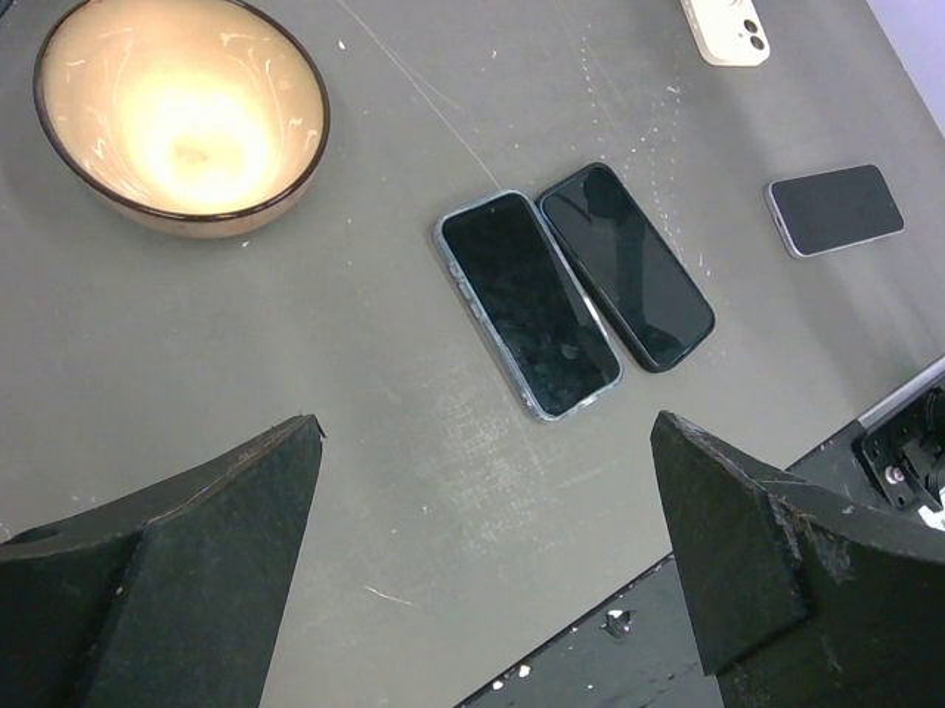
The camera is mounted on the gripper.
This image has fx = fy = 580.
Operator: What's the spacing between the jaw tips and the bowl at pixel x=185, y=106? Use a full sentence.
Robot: The straight-line distance between the gripper tips and the bowl is 11.3 inches.
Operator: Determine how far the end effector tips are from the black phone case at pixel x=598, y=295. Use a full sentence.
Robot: The black phone case is located 10.5 inches from the end effector's fingertips.
